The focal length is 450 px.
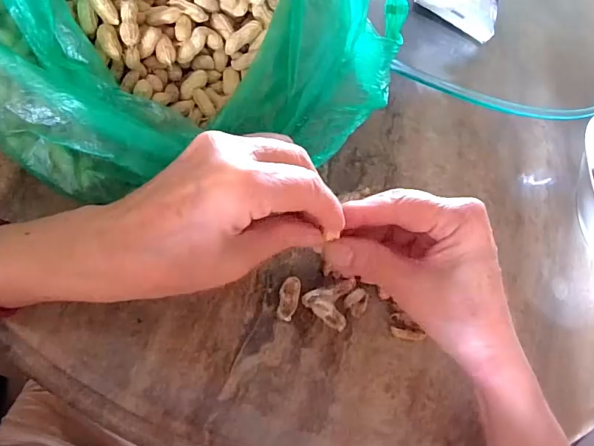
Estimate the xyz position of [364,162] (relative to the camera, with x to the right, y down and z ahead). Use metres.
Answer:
(0.054, -0.048, 0.358)

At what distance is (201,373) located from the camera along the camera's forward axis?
26.6 cm

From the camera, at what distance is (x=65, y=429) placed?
0.417 meters

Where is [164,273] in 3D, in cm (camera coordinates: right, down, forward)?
(-5.6, 2.3, 18.9)

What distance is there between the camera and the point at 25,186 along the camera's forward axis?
0.880 ft

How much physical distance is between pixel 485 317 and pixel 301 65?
0.588ft

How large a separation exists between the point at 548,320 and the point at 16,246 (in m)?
0.408

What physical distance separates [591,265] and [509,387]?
257 mm

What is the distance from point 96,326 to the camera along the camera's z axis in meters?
0.256

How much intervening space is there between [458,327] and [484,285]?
0.025 metres

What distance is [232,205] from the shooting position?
17.9cm

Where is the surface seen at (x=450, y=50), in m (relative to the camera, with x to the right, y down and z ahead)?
(0.165, -0.176, 0.432)

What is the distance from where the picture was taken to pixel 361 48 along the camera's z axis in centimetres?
29.7

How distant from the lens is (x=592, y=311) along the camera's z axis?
378 mm

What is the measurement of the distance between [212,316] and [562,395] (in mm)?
311

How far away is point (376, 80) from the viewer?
303 mm

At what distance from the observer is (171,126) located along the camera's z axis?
0.780 ft

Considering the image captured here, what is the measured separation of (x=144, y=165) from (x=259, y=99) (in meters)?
0.080
